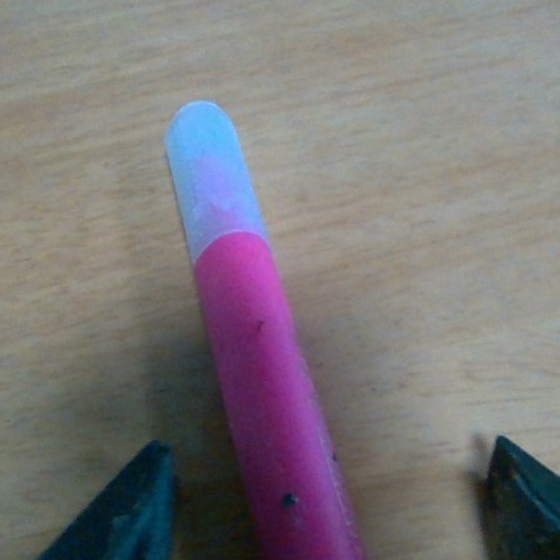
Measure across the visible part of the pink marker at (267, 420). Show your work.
True size ≈ 1.5 cm
Endpoints: (231, 432), (320, 405)
Size in pixels = sqrt((320 - 231)^2 + (432 - 405)^2) = 93 px
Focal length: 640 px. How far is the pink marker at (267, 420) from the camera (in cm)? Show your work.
Depth = focal length * true size / size in pixels = 640 * 1.5 / 93 = 10.3 cm
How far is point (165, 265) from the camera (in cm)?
13.2
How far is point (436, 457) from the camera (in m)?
0.108
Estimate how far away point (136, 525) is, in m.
0.078
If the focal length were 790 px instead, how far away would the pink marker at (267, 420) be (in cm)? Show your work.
Depth = focal length * true size / size in pixels = 790 * 1.5 / 93 = 12.7 cm
